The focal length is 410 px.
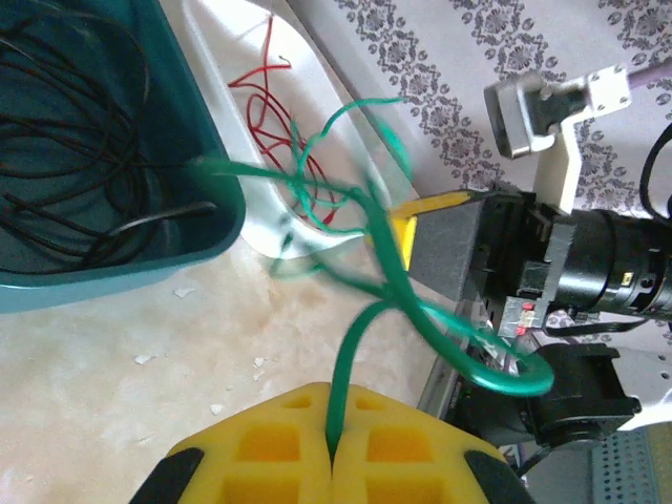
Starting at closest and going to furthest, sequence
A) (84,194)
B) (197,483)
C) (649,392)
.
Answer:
(197,483) → (84,194) → (649,392)

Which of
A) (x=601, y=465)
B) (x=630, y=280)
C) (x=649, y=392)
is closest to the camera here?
(x=630, y=280)

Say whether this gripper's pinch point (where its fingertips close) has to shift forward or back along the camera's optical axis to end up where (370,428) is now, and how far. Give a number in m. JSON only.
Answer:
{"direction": "back", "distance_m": 0.023}

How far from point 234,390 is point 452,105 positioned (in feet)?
1.770

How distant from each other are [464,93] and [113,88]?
1.614ft

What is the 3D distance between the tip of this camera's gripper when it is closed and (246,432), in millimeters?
28

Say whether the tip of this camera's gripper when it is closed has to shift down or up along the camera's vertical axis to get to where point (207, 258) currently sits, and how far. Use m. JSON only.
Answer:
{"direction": "up", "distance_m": 0.033}

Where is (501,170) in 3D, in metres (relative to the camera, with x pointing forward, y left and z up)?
(0.632, -0.265, 0.130)

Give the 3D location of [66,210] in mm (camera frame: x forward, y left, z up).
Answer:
(239, 154, 26)

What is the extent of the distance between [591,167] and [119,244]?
603 millimetres

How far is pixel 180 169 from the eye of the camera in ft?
0.921

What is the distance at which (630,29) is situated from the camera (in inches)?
19.77

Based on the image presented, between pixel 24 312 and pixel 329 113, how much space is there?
32.4 centimetres

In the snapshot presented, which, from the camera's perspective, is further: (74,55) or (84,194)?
(74,55)

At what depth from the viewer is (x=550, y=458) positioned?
0.552m

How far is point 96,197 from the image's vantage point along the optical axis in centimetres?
25.6

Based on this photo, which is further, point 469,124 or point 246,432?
point 469,124

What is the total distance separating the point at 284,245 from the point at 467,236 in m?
0.148

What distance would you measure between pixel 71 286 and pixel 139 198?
120 mm

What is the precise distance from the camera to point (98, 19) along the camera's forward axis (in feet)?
0.981

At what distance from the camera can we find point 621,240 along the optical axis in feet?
0.693

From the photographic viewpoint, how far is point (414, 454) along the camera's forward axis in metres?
0.072

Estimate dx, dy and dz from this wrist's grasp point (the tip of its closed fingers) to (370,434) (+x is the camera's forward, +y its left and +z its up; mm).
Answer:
(-23, -6, 4)

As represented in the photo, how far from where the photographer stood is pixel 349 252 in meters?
0.430

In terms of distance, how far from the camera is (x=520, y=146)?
212 mm

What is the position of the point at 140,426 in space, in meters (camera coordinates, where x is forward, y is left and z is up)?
(0.220, 0.102, -0.092)

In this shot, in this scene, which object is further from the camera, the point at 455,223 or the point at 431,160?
the point at 431,160
